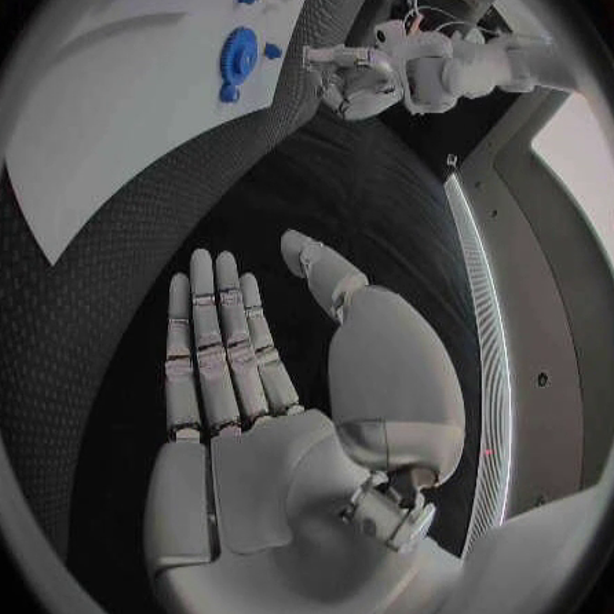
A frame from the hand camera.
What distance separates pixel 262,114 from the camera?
approximately 0.281 m
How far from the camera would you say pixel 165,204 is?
approximately 0.175 m
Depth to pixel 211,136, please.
approximately 0.192 m
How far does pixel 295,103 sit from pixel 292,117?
approximately 0.047 m
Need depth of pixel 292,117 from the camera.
approximately 0.437 m
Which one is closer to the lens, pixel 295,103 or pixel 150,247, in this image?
pixel 150,247
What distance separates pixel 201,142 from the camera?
approximately 0.180 m
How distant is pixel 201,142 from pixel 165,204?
approximately 0.079 m
